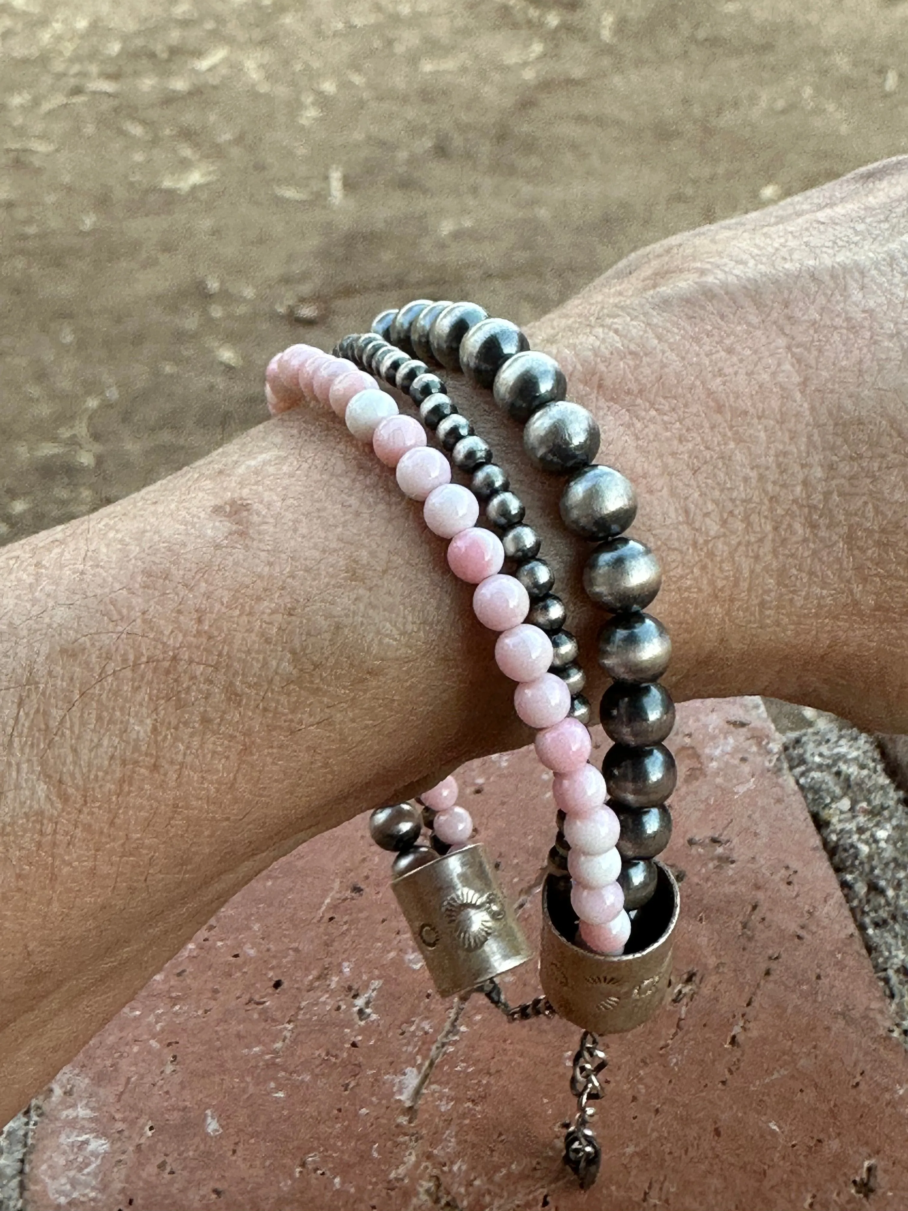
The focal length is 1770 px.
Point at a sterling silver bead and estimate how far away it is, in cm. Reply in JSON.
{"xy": [528, 384], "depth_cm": 23.5}
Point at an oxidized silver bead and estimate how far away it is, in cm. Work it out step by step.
Position in the image: (561, 437)
Opposite edges: (523, 444), (598, 430)
Span in the image = sqrt((598 - 523)**2 + (444 - 430)**2) = 76 px
Real span ~ 1.0 cm
Depth = focal length * real span / span in the image = 1770 * 1.0 / 76 = 23.3 cm
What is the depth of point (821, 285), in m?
0.257
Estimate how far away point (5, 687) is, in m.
0.231
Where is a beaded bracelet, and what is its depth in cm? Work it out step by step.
Position in the image: (532, 669)
Opposite edges: (447, 305), (592, 1177)
Span in the image = sqrt((592 - 447)**2 + (1177 - 305)**2) = 884 px
Real span ~ 12.0 cm
Depth = focal length * real span / span in the image = 1770 * 12.0 / 884 = 24.0 cm
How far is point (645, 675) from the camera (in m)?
0.233
